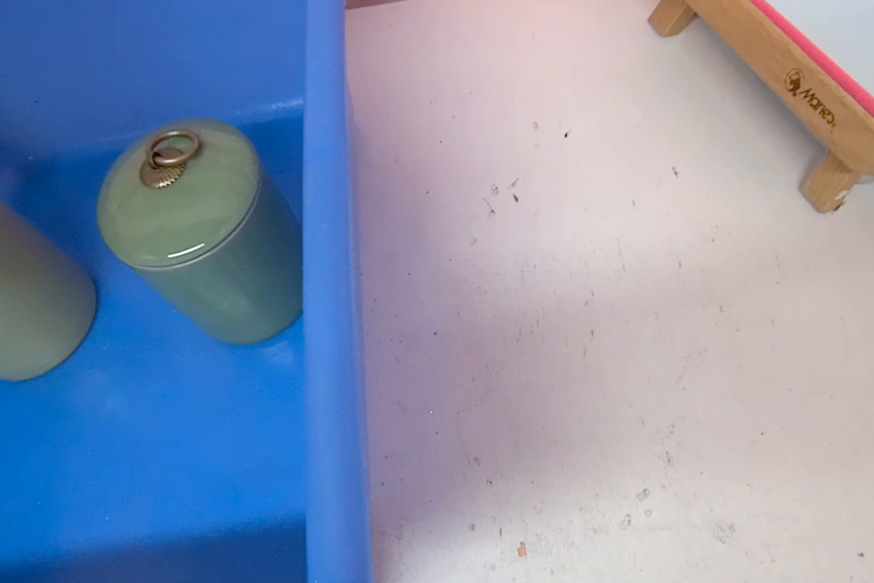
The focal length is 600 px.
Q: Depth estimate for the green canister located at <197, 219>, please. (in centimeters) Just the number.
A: 27.5
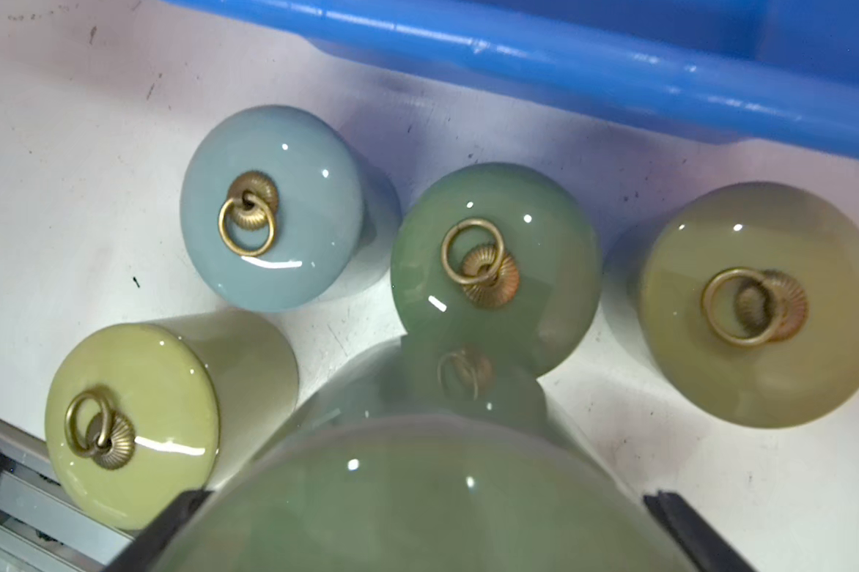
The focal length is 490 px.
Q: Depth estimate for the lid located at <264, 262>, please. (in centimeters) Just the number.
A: 20.2
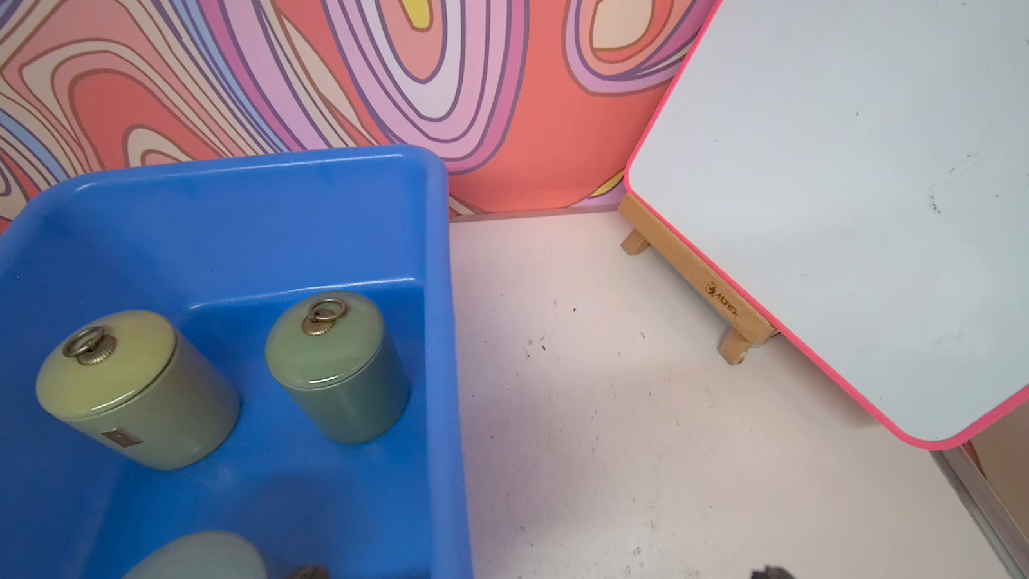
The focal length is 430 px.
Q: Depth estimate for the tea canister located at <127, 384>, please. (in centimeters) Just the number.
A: 27.5
